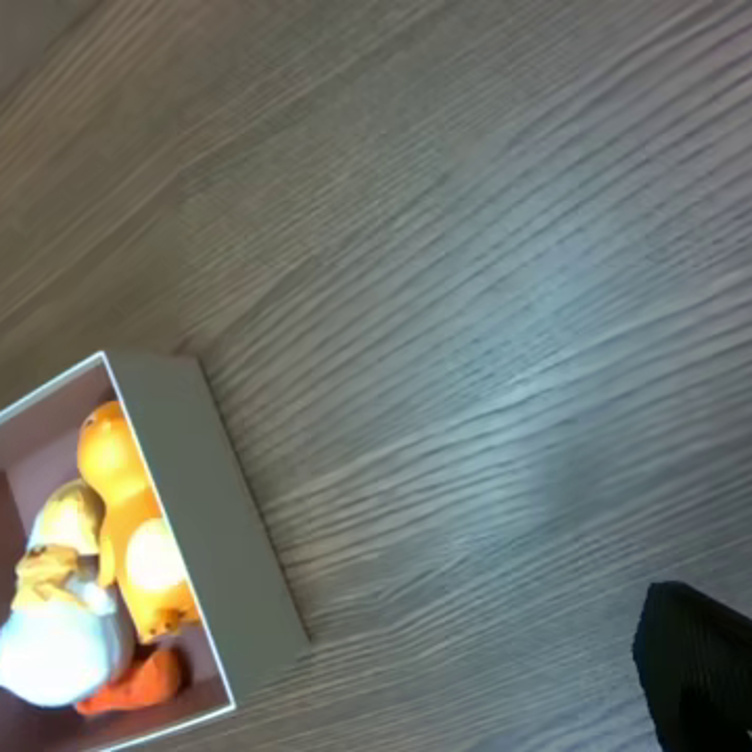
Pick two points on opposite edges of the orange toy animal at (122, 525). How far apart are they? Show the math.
Actual size: about 12.5 cm
Edge pixels: (84, 428), (165, 634)
Size in the image = sqrt((165 - 84)^2 + (634 - 428)^2) = 221 px
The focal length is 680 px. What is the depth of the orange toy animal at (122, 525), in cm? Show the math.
Depth = focal length * actual size / size in the image = 680 * 12.5 / 221 = 38.5 cm
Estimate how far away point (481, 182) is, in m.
0.373
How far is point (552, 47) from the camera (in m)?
0.359
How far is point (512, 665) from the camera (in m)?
0.357
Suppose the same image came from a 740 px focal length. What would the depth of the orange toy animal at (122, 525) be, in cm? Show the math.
Depth = focal length * actual size / size in the image = 740 * 12.5 / 221 = 41.9 cm
